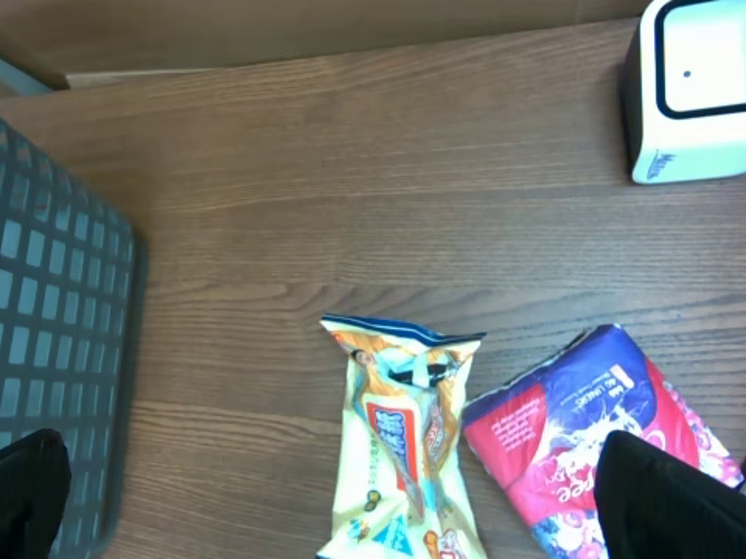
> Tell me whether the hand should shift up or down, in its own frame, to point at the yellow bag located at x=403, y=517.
Shift down.
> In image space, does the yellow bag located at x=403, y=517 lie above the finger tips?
No.
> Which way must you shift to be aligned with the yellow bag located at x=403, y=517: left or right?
Right, as far as I can tell.
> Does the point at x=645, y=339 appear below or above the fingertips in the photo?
The point at x=645, y=339 appears above the fingertips in the photo.
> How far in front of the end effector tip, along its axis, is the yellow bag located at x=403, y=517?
It's 7.8in.
